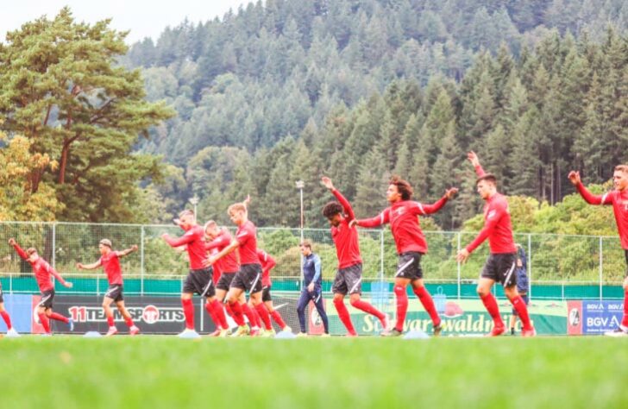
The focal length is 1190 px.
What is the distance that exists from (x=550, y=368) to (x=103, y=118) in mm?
62105

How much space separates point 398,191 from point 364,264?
848 inches

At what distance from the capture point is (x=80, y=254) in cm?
3694

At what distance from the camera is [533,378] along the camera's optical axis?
24.0 feet

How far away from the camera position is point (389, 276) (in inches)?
1526

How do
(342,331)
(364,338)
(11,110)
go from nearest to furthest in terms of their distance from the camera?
(364,338) → (342,331) → (11,110)

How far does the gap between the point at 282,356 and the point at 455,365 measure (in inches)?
64.0

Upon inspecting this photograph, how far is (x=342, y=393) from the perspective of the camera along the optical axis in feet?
20.7

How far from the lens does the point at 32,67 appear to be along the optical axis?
217 feet

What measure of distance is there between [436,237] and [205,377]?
3382cm

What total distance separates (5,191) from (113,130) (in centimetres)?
958

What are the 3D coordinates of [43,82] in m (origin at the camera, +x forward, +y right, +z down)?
(63.69, -14.52, -6.56)

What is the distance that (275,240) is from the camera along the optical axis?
1513 inches

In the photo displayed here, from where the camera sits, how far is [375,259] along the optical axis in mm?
38781

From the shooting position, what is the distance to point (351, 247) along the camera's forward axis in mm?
20219

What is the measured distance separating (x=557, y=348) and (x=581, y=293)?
31.7 meters

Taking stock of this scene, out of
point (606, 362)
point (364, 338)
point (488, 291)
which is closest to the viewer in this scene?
point (606, 362)

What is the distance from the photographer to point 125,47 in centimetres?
6719

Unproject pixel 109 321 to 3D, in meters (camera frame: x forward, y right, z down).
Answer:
(25.42, -4.37, 2.51)

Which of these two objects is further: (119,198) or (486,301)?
(119,198)

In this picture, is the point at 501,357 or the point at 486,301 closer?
the point at 501,357

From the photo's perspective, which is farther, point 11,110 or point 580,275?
point 11,110

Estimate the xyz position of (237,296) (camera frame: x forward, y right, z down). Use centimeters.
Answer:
(2069, -133, 160)
